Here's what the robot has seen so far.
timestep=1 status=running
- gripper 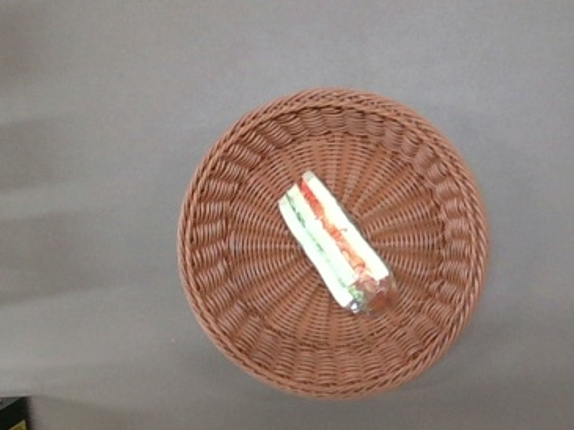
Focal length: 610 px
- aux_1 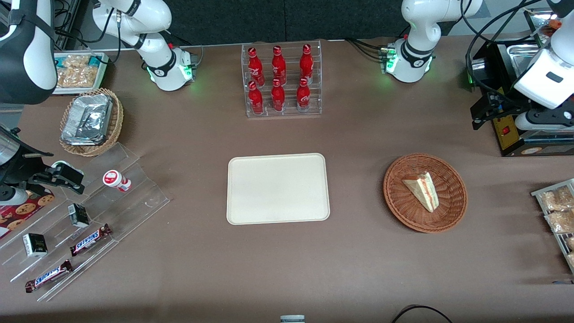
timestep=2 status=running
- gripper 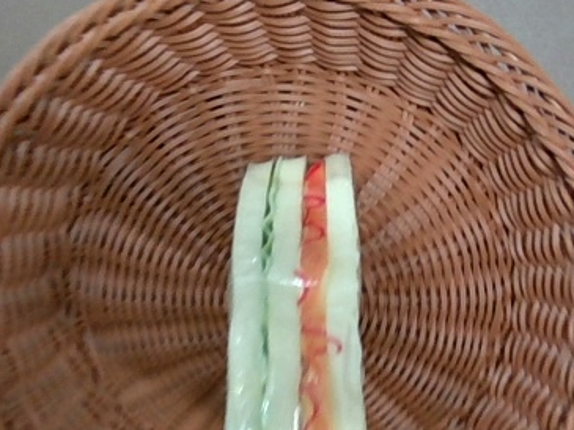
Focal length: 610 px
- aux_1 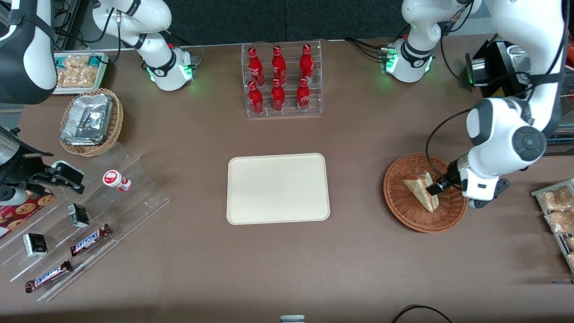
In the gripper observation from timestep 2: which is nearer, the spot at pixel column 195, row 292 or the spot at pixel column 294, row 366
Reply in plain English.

Should be the spot at pixel column 294, row 366.

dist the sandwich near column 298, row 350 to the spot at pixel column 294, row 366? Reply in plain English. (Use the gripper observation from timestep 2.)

About 0.6 cm apart.

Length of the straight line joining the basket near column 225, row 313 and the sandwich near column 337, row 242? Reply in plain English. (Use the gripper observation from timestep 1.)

Roughly 14.5 cm in a straight line.

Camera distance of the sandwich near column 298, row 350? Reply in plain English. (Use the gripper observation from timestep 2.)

Depth: 22.0 cm.

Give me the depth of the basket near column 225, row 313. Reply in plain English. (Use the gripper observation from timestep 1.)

It's roughly 61.0 cm from the lens.

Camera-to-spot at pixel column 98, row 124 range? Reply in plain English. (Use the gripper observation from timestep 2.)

Estimated at 28.0 cm.

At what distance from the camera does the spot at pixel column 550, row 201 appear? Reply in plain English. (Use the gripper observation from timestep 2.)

It's 25.4 cm away.

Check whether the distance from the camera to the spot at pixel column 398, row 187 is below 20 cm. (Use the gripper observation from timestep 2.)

Nope

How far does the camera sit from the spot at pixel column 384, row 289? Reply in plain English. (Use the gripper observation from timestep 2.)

That's 29.2 cm.

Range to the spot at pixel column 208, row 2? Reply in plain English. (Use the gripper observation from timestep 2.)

I'd estimate 24.5 cm.

